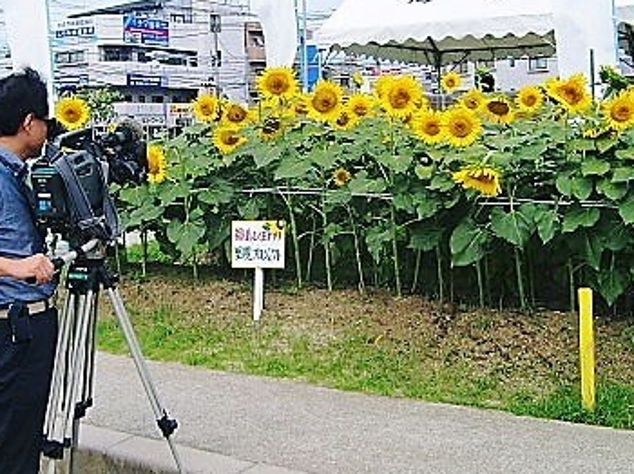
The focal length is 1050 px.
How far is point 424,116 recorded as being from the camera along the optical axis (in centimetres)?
601

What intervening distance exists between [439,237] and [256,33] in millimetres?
70234

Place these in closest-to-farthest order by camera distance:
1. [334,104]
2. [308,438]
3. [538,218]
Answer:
1. [308,438]
2. [538,218]
3. [334,104]

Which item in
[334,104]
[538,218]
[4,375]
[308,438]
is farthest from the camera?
[334,104]

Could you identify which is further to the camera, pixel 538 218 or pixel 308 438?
pixel 538 218

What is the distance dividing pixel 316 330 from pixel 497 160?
1.56 metres

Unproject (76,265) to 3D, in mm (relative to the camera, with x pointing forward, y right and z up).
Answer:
(3628, -841, -99)

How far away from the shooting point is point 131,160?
3.86 metres

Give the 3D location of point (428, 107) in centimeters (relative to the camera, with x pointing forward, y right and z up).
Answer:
(649, 68, 80)

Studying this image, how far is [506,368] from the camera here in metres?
5.64

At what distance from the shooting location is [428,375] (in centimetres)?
573

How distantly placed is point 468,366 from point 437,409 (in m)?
0.56

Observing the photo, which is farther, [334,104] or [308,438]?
[334,104]

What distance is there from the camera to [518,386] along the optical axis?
546 cm

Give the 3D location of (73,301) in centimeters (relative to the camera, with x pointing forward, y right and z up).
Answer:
(380, -89, -24)

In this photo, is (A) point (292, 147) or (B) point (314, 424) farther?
(A) point (292, 147)

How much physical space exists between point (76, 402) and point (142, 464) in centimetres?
56

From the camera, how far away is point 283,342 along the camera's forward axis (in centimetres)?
642

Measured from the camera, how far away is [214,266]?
26.1ft

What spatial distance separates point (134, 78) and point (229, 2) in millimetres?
16041

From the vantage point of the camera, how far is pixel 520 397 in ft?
17.5

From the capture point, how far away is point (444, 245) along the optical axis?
20.7 feet

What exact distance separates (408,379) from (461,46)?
1116cm
